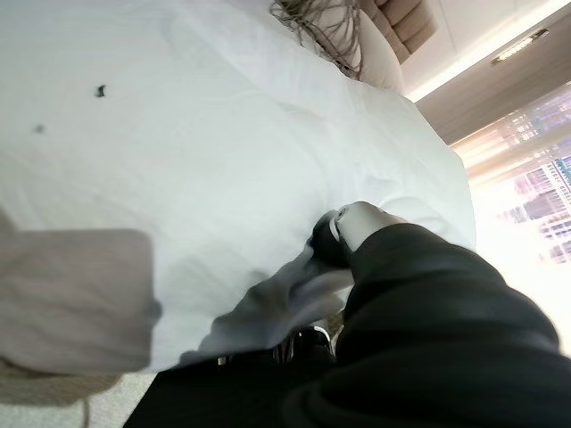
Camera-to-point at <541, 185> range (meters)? 1.78
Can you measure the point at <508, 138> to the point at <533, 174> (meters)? 0.30
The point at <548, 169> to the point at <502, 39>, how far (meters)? 0.86
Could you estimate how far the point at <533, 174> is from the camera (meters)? 1.81
